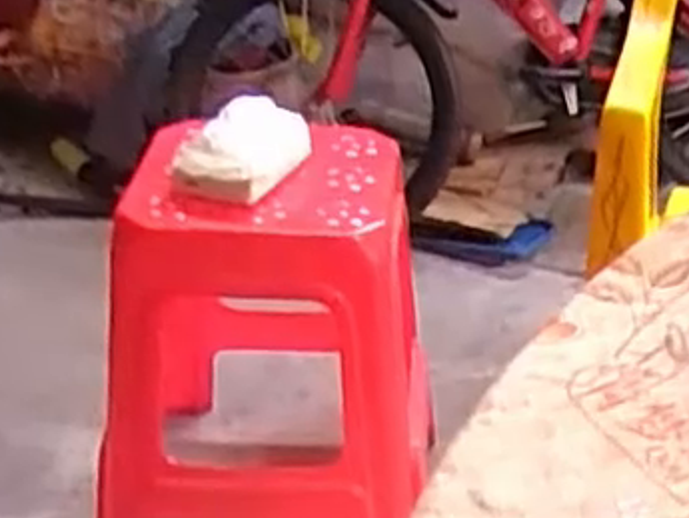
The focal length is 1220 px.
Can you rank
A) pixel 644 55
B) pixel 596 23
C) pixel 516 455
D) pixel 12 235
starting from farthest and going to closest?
1. pixel 596 23
2. pixel 12 235
3. pixel 644 55
4. pixel 516 455

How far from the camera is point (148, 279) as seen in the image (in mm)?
1278

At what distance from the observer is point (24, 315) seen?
193.3 centimetres

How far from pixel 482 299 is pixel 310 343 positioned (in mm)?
383

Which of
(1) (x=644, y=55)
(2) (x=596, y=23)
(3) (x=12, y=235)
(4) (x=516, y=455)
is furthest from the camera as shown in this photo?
(2) (x=596, y=23)

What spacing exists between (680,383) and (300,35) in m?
1.717

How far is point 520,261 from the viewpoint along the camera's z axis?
2092 mm

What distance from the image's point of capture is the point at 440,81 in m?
2.142

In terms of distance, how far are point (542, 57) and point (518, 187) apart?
1.052 ft

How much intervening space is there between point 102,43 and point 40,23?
0.310ft

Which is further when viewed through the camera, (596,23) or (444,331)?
(596,23)

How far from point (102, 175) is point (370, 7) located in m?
0.524

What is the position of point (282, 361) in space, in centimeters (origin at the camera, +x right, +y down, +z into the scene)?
(-7.9, 14.1, 173.7)

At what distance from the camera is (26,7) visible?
6.681 ft

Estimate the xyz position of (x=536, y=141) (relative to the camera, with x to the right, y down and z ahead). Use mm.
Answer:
(368, -228, 2330)

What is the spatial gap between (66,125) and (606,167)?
1.069 meters

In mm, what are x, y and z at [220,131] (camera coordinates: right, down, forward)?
(-118, -128, 1284)

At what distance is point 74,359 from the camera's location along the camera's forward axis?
1.928 metres

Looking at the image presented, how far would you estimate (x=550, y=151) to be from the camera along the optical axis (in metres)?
2.347

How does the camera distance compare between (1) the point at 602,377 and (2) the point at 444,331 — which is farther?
(2) the point at 444,331

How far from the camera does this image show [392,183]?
139.9 cm

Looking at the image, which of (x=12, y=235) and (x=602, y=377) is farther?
(x=12, y=235)

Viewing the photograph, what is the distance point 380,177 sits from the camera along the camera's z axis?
138.2 centimetres
